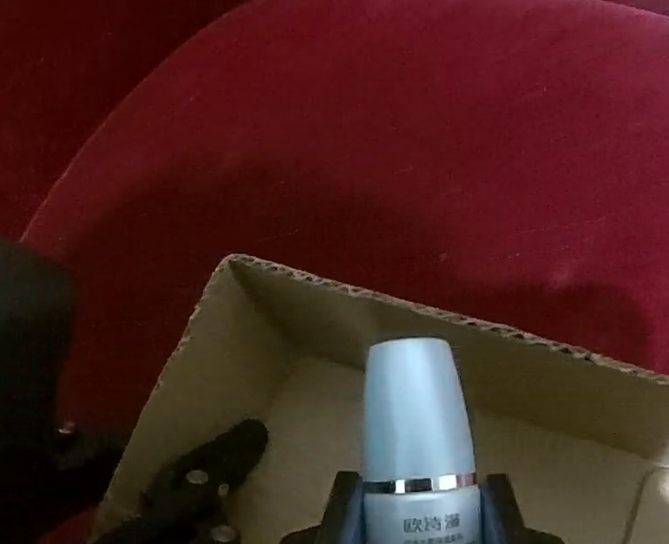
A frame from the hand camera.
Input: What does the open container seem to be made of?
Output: It seems to be made of brown corrugated cardboard.
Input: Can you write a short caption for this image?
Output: A gripper holds a pale blue cosmetic-style bottle with a silver band over an open box.
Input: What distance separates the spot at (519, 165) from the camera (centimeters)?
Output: approximately 24.2 cm
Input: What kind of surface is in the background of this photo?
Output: The background is a deep red, fabric-like surface with a curved edge.
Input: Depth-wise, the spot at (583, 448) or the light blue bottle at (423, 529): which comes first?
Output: the light blue bottle at (423, 529)
